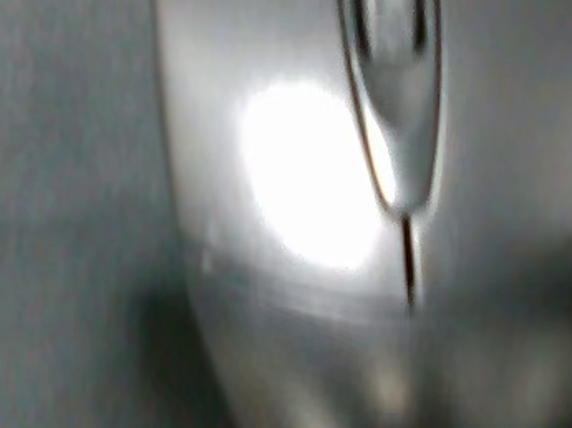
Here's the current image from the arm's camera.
**Question:** Estimate the camera's range to point (x=201, y=42).
**Answer:** 130mm

**Question:** I want the one farther from the camera, point (x=20, y=206) or point (x=289, y=138).
**Answer:** Point (x=20, y=206)

**Question:** Nearer to camera: point (x=387, y=296), or point (x=90, y=412)?
**Answer:** Point (x=387, y=296)

**Question:** What's the camera depth reading for point (x=80, y=78)?
**Answer:** 151mm

**Question:** camera to point (x=45, y=380) distance pls
**Answer:** 169mm

